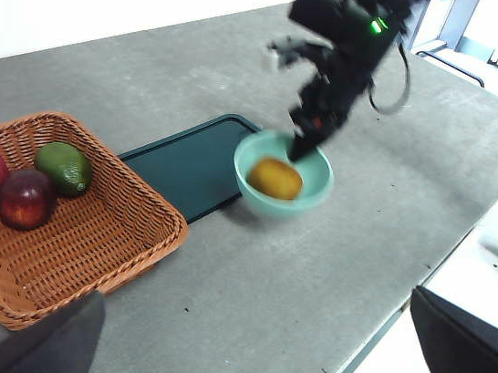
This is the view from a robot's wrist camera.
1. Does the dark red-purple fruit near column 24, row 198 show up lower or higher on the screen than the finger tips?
higher
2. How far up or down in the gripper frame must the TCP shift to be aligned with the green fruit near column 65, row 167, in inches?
2.6 down
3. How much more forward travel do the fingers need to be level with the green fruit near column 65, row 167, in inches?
14.6
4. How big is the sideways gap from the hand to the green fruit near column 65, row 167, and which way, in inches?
9.1 to the left
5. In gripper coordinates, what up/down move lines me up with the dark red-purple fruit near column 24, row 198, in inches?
3.3 down
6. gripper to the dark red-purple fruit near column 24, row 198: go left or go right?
left
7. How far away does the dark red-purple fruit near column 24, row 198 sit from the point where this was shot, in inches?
17.7
